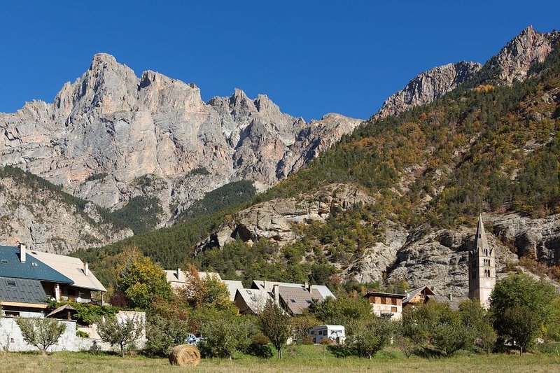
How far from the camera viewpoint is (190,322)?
3142 inches

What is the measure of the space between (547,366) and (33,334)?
4178 cm

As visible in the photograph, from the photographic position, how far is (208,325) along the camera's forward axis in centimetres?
6562

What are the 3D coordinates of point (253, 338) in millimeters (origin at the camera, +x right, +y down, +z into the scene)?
(-2634, 14845, 70562)

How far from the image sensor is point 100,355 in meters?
59.6

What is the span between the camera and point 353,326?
75.8m

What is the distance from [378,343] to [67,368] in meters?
32.4

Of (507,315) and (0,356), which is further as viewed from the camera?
(507,315)

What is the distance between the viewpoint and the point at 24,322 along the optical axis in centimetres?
5700

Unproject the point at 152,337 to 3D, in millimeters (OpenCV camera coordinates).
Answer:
(-10926, 13003, 62094)

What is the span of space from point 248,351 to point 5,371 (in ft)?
95.0

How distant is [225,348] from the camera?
63500 millimetres

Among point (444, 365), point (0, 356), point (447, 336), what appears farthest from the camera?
point (447, 336)

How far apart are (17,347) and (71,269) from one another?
19.7 m

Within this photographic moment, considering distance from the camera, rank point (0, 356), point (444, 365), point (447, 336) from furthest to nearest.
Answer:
1. point (447, 336)
2. point (444, 365)
3. point (0, 356)

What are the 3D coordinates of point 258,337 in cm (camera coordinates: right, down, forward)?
(-210, 1488, 7106)

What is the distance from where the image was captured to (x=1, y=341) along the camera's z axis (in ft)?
191

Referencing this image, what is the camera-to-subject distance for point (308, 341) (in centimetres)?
7738

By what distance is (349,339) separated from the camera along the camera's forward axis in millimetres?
72062

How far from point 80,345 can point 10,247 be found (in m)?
16.7

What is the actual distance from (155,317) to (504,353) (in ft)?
123

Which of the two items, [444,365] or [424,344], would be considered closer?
[444,365]

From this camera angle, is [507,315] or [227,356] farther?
[507,315]
